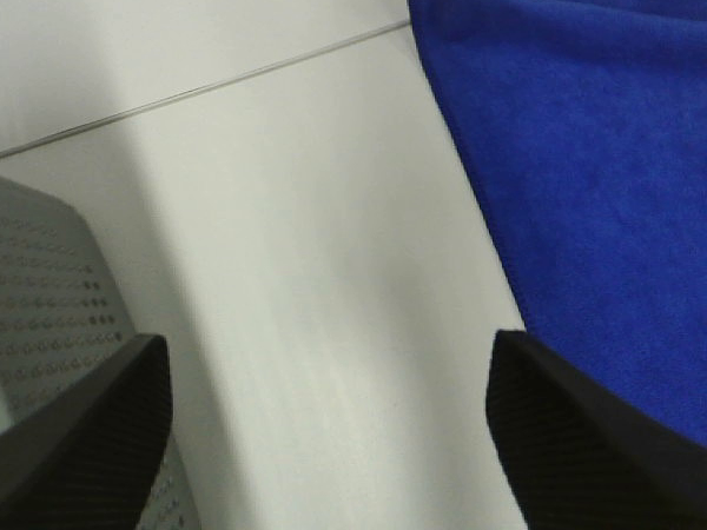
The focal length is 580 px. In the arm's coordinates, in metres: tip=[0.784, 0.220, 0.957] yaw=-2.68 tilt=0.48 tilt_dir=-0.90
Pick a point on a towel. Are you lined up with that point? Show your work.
Towel: pixel (589, 189)
Spot straight below the gripper: (360, 314)
Gap right in the picture ≈ 0.133 m
Gap up in the picture ≈ 0.075 m
Picture right, in the arm's axes = (cos(yaw), sin(yaw)) = (cos(-2.68), sin(-2.68)) = (-0.895, -0.445)
Picture up, in the arm's axes = (-sin(yaw), cos(yaw)) = (0.445, -0.895)
Move = gap right × picture right + gap up × picture up = 0.133 × (-0.895, -0.445) + 0.075 × (0.445, -0.895) = (-0.086, -0.126) m
Goal = tip + move = (0.784, 0.220) + (-0.086, -0.126) = (0.698, 0.094) m
Distance to move = √((-0.086)² + (-0.126)²) = 0.153 m
Lined up (within 0.02 m)? 0.153 ≥ 0.02, so no
